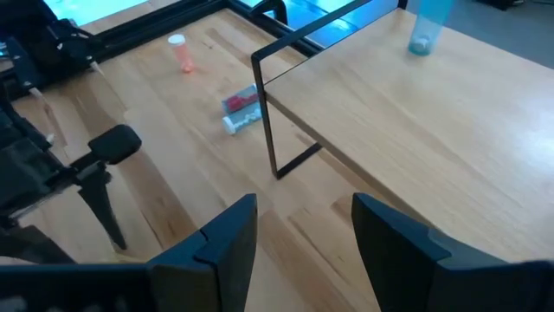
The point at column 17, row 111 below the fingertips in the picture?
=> No.
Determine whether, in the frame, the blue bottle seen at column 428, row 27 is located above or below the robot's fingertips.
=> Above.
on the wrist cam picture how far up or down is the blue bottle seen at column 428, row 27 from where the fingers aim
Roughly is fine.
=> Up: 8 centimetres.
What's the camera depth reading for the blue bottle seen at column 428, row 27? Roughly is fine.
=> 24 centimetres.
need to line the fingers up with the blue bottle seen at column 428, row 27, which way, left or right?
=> Right.
